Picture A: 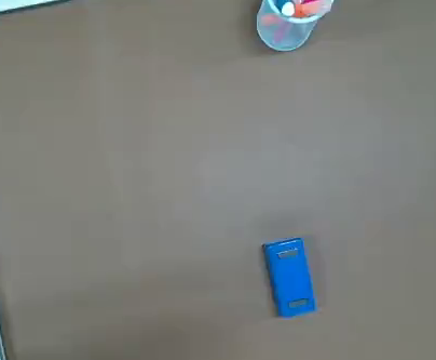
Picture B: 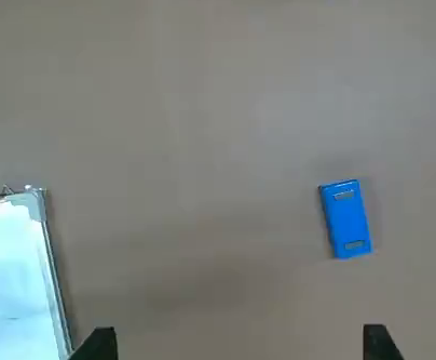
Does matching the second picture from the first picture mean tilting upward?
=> No.
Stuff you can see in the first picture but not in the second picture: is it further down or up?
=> Up.
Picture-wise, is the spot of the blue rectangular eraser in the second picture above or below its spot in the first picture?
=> Above.
